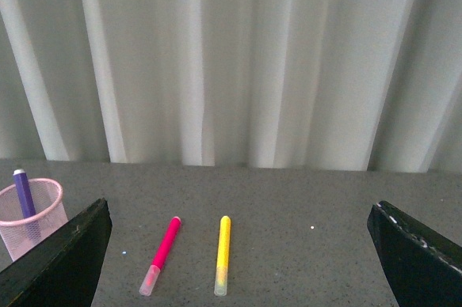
Hey, is the pink pen located at [158, 262] within 0.16 metres of your fingertips right now? Reply YES or NO.
NO
